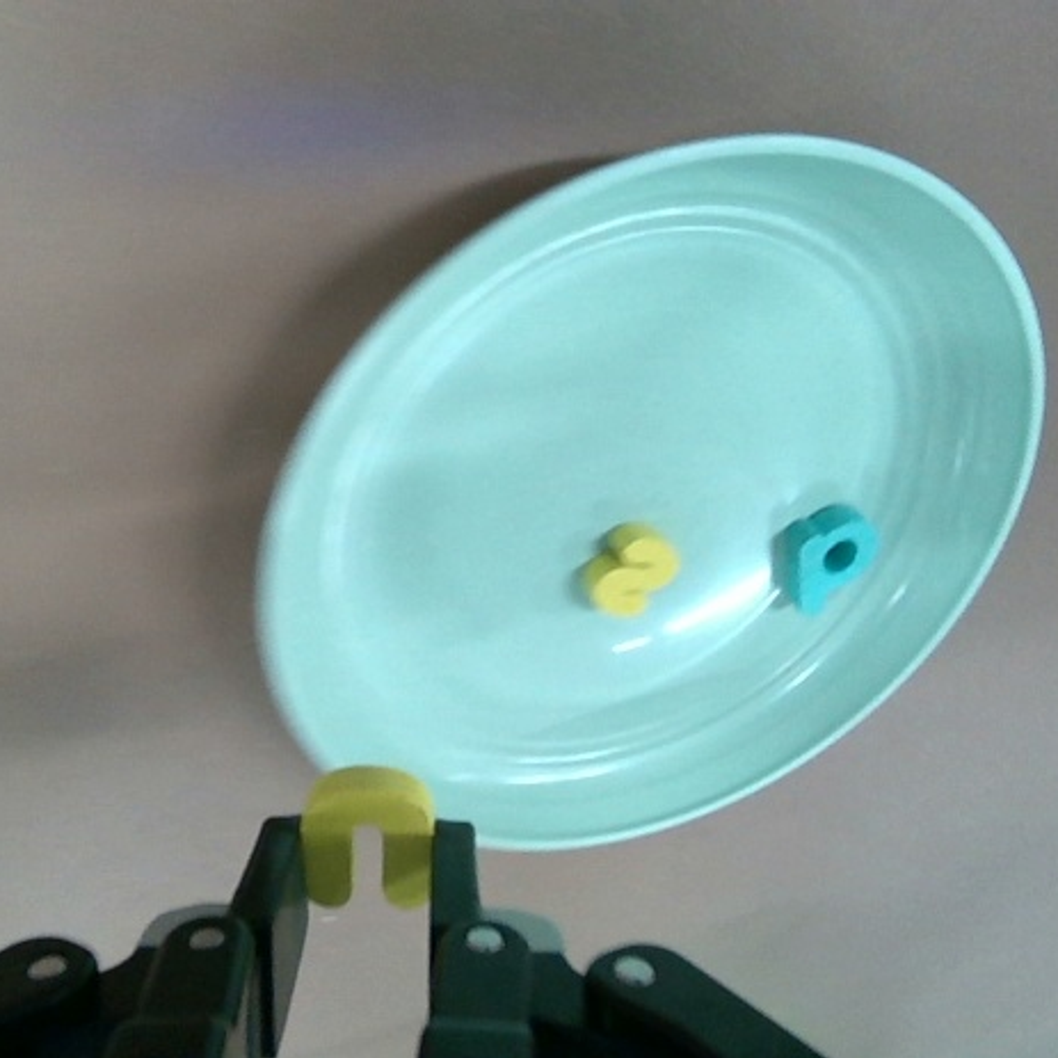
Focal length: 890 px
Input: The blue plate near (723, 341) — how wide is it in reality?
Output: 19.3 cm
